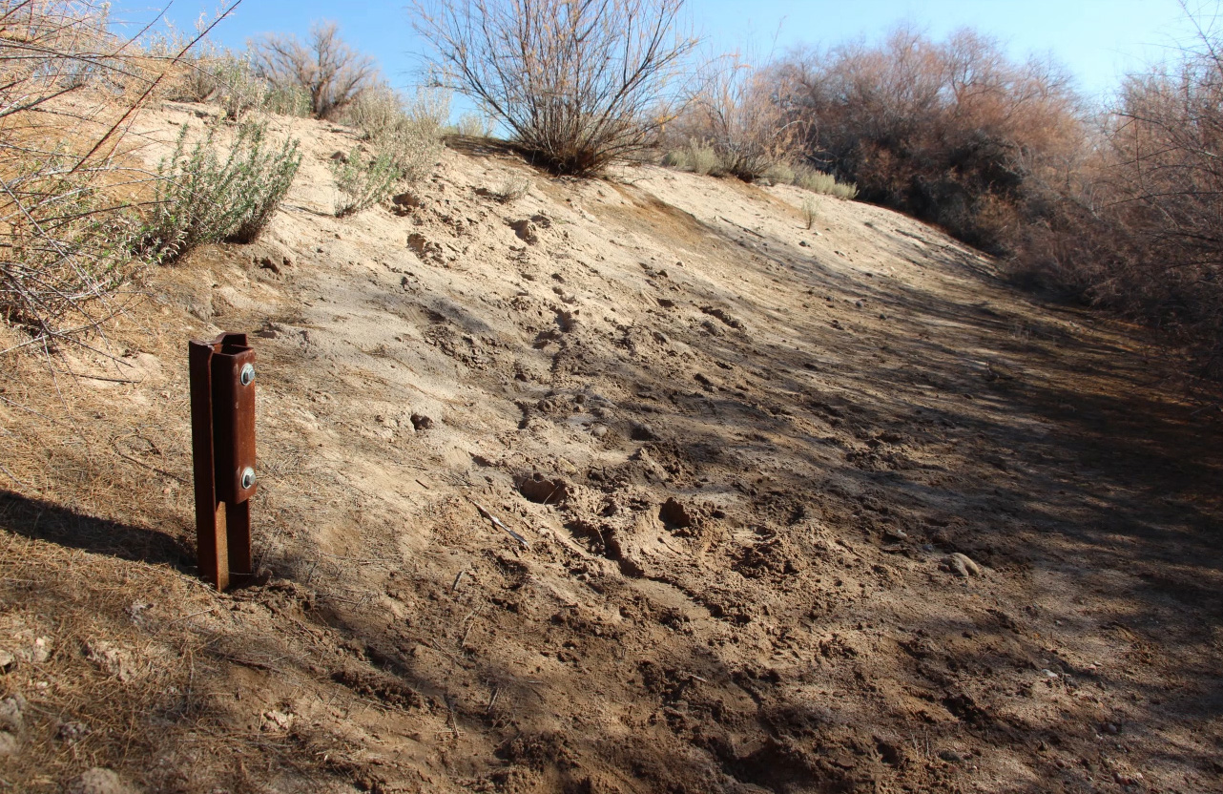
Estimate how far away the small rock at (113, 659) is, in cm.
213.3
